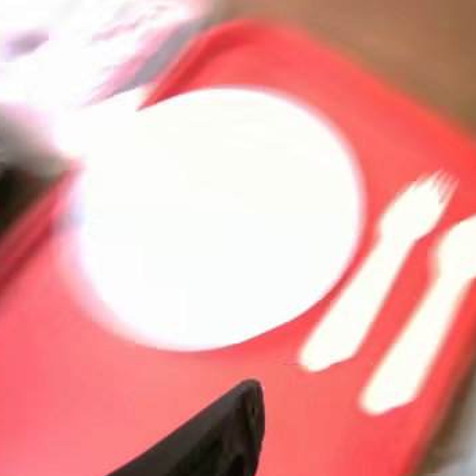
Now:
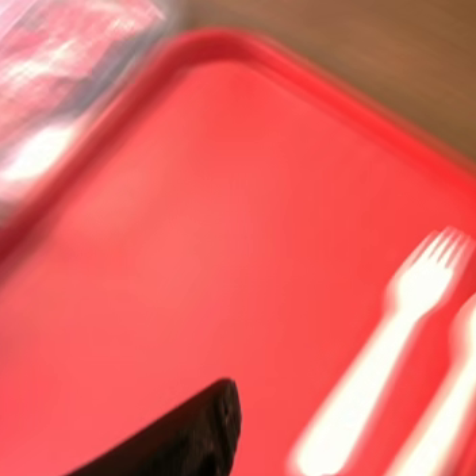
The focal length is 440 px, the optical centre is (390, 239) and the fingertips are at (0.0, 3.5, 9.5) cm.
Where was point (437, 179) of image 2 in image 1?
[427, 132]
